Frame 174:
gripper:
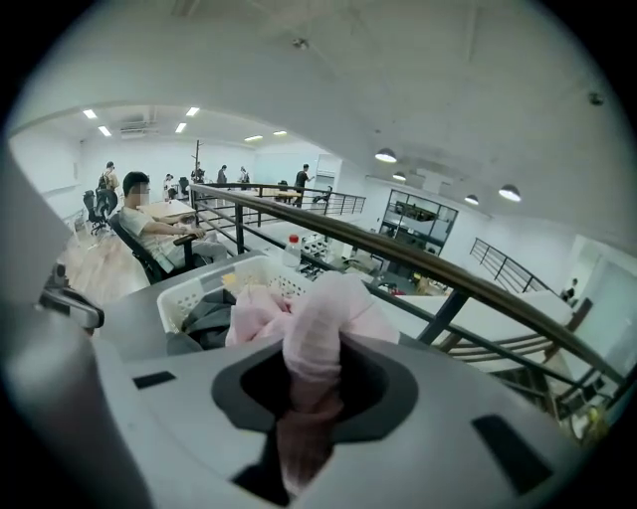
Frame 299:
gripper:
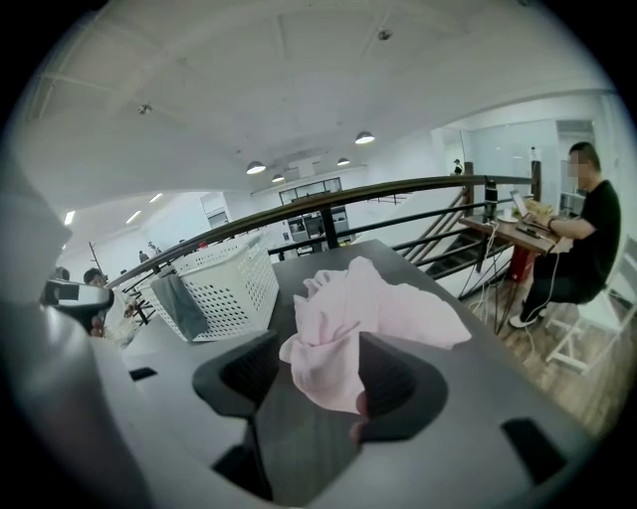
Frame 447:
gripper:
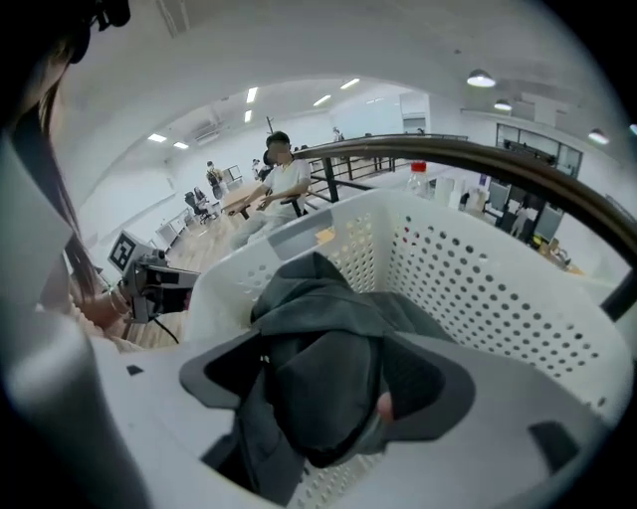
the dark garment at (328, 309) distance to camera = 0.14 meters
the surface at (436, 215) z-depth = 0.14 meters
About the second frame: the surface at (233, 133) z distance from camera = 2.83 meters
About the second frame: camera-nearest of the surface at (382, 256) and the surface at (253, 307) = the surface at (253, 307)
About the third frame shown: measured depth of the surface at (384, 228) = 0.21 meters
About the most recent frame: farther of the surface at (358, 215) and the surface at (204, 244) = the surface at (204, 244)
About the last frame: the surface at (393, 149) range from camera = 0.45 meters
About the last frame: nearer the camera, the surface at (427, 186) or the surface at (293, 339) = the surface at (293, 339)
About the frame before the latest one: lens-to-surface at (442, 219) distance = 2.33 meters
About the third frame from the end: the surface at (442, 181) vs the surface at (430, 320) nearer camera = the surface at (430, 320)
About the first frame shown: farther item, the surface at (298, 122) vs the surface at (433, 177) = the surface at (433, 177)
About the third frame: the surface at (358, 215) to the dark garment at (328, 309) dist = 0.13 meters
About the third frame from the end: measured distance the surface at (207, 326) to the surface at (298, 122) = 3.55 meters
